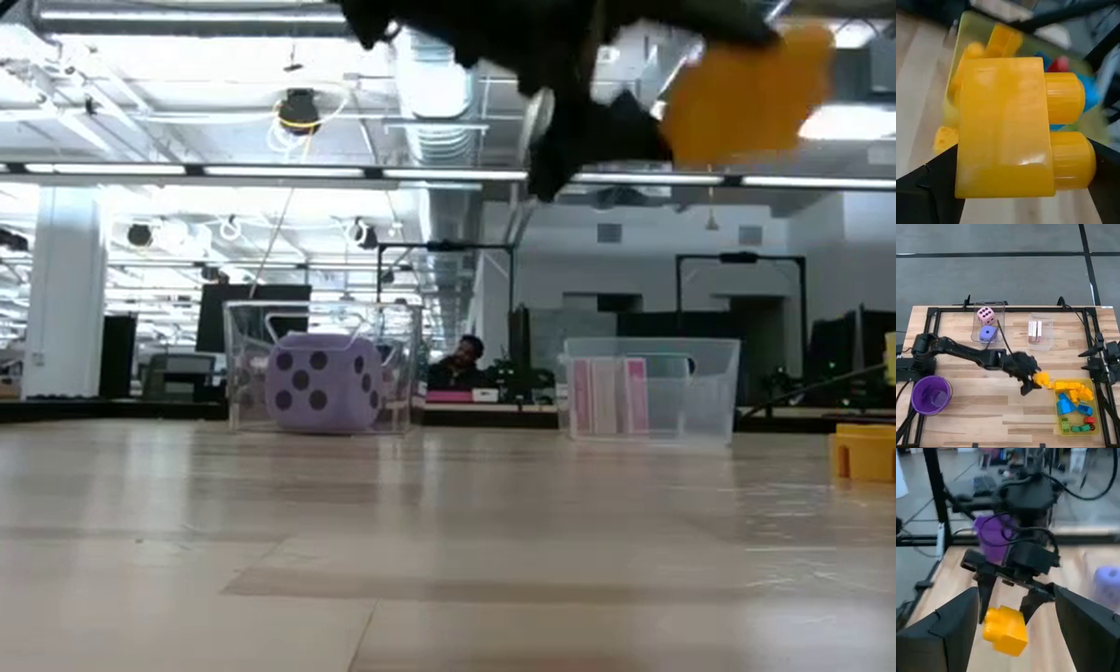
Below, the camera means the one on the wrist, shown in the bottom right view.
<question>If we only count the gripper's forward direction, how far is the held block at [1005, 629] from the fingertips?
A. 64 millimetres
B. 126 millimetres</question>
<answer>B</answer>
